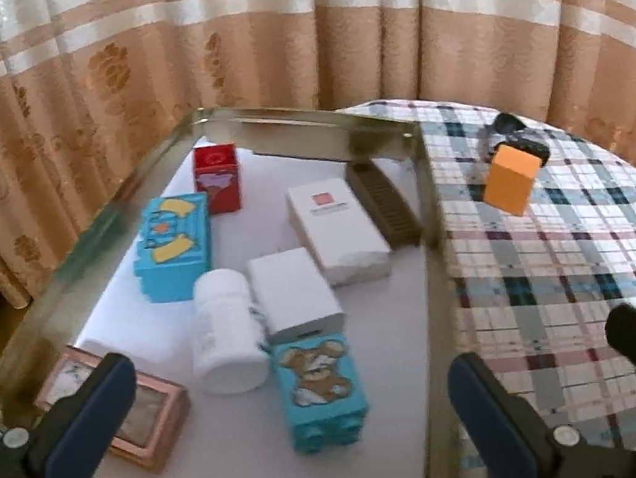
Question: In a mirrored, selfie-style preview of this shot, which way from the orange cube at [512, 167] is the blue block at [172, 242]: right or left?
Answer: Right

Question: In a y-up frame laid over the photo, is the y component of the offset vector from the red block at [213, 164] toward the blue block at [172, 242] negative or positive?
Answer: Negative

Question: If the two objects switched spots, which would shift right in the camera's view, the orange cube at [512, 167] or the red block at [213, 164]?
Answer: The red block

